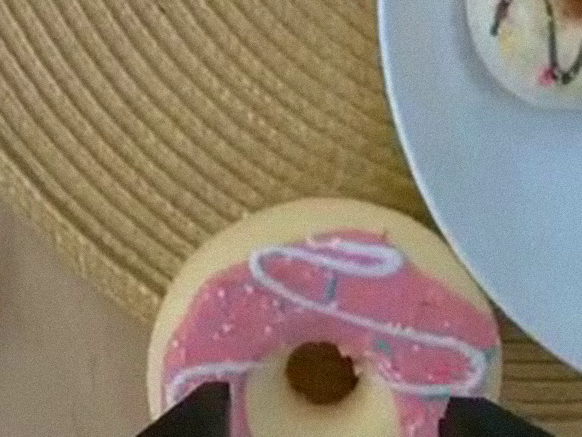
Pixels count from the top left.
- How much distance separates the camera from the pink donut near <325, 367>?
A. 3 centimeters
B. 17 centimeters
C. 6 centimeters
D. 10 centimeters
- B.
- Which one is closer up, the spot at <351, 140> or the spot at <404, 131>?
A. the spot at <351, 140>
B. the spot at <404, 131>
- B.
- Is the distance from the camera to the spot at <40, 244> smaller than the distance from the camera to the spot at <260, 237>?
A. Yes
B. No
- B.
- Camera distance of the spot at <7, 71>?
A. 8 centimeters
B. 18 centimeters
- B.
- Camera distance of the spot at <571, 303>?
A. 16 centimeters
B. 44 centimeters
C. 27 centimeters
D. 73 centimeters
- A.
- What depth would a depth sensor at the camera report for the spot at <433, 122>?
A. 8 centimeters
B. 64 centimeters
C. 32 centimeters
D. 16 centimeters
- D.
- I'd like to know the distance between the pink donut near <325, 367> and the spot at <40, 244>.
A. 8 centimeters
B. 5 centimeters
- A.
